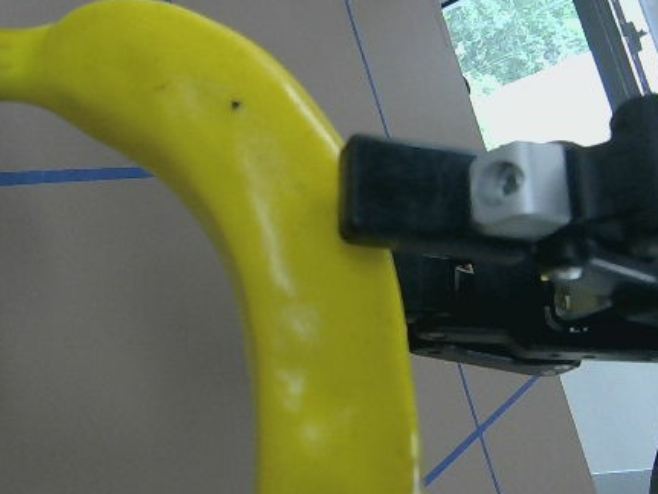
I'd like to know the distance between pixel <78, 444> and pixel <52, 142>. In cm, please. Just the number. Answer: 22.7
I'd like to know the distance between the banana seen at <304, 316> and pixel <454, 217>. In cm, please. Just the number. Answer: 3.5
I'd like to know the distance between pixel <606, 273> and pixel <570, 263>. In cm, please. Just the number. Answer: 0.8
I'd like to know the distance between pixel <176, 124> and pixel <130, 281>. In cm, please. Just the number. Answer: 43.5
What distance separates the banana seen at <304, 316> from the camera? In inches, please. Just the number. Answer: 5.6
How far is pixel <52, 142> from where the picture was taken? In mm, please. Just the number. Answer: 531
